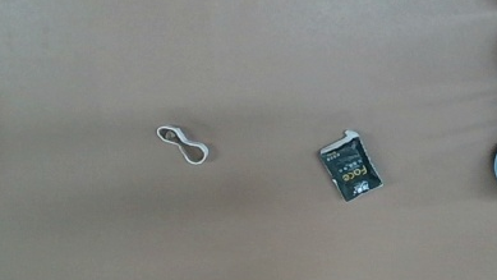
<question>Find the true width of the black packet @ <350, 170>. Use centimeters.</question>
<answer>5.5cm</answer>
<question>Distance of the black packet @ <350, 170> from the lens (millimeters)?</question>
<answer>647mm</answer>
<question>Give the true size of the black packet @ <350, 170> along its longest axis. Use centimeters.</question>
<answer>7.8cm</answer>
